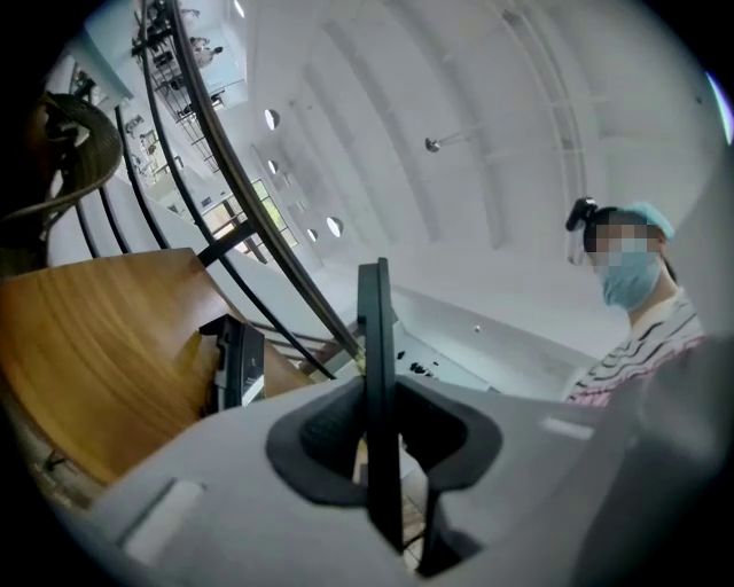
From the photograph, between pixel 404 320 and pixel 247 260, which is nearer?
pixel 247 260

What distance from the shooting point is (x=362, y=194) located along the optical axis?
4379 mm

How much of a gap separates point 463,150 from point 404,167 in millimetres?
1342

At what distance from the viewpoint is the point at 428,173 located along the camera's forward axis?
2.780 m

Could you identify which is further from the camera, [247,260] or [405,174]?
[405,174]

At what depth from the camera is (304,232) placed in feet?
21.837

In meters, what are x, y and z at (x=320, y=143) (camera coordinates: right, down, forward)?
(-1.498, -4.329, 4.033)

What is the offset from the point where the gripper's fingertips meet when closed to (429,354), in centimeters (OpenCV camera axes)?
(132.8, 141.3, 366.8)

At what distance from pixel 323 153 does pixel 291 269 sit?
545.8 centimetres

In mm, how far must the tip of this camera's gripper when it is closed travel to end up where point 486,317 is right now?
2054

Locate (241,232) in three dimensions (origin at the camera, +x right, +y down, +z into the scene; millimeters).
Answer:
(-507, -232, 560)

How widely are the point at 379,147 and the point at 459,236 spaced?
8.476ft

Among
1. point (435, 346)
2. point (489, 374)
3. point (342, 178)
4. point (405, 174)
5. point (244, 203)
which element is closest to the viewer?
point (244, 203)

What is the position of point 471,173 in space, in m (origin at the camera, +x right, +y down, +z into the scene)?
(1.557, -1.846, 2.168)

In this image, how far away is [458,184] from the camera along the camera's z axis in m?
2.467

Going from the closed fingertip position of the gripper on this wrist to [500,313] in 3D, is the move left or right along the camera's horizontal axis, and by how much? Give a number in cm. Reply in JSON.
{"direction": "right", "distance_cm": 138.5}

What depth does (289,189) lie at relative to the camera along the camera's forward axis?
5.526 m

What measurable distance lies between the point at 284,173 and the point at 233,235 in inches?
265.46

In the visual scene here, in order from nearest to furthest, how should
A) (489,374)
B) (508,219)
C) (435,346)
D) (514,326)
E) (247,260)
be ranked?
(514,326), (247,260), (508,219), (489,374), (435,346)

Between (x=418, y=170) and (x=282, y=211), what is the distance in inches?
218.15

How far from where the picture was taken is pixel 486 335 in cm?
301.0

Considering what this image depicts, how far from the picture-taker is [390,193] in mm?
3741

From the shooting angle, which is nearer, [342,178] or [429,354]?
[429,354]

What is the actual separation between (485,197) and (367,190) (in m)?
3.005

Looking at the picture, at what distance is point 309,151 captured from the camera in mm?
4481

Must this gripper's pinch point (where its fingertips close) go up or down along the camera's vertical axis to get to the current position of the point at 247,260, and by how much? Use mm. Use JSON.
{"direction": "up", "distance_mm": 406}

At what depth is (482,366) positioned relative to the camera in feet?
9.382
